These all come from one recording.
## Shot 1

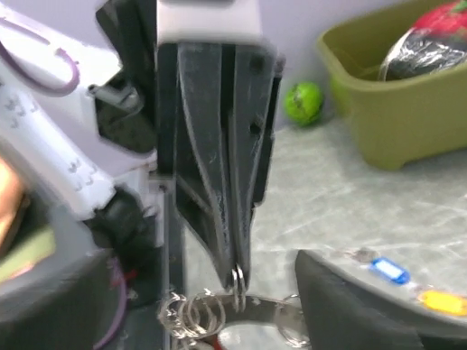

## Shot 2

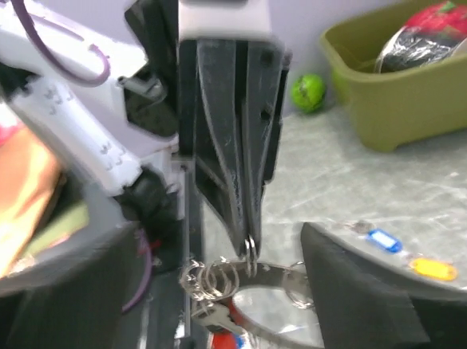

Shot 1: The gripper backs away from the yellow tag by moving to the left.
